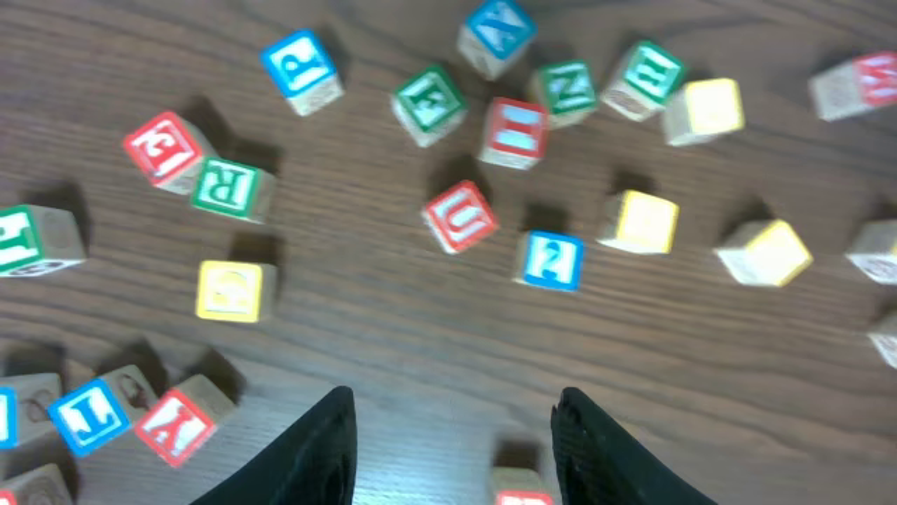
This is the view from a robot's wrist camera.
**Which way should you move, and how far in each direction, so you point directly at the blue block at (88, 415)?**
left by 18.3 cm / down by 10.2 cm

**how much further forward from the jaw tips to the yellow block at (229, 296)**
13.1 cm

**How far to go forward till I'm level with the blue block at (88, 415)?**
9.7 cm

